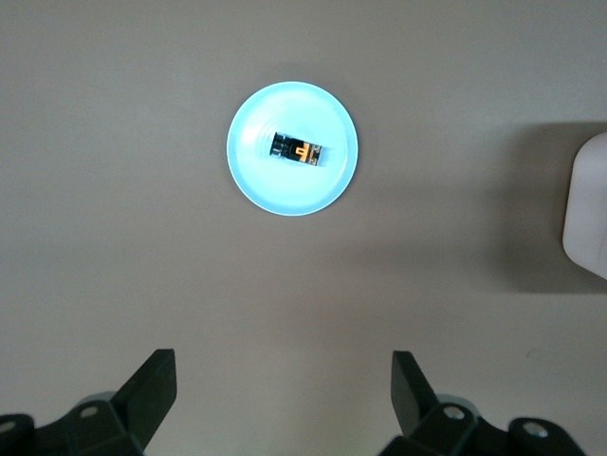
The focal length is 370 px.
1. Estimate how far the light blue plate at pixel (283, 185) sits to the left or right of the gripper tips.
left 1.0 in
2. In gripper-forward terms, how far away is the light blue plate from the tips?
15.3 in
